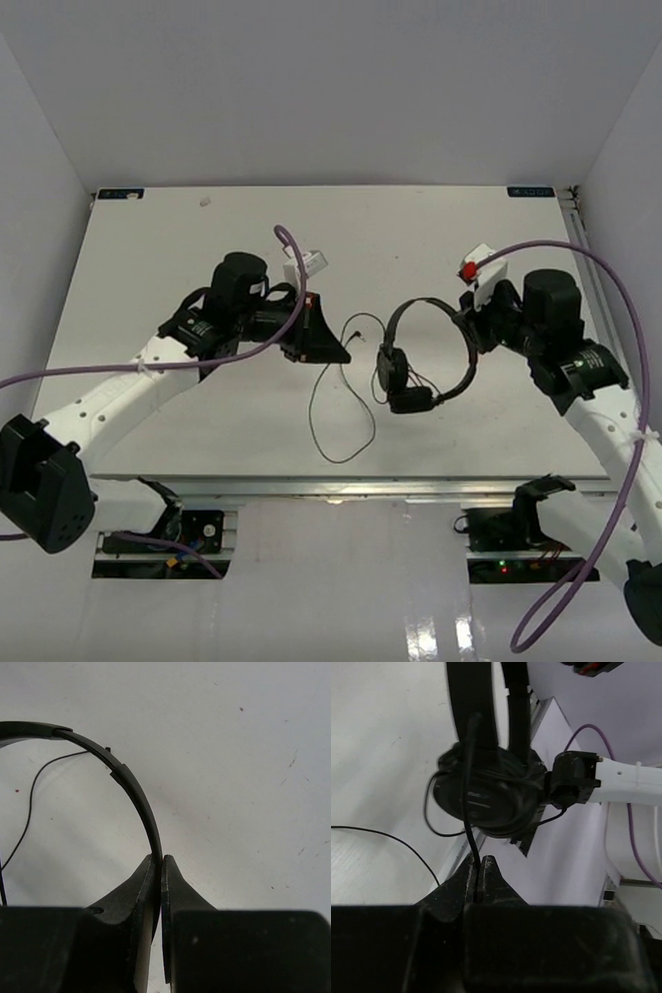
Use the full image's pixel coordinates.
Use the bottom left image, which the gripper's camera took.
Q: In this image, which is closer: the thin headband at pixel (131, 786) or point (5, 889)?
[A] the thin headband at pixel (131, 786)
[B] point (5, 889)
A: [A]
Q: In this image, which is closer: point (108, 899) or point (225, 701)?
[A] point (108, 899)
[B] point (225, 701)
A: [A]
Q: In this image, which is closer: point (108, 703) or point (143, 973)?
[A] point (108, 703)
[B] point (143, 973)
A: [B]
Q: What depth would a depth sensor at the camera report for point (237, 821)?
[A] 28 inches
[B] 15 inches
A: [B]
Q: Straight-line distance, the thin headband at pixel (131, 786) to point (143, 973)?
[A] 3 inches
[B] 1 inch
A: [A]
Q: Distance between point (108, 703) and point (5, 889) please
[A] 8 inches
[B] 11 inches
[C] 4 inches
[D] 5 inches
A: [B]
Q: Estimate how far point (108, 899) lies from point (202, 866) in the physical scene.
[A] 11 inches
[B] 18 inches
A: [A]
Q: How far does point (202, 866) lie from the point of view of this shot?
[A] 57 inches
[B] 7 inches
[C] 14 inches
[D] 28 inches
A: [C]
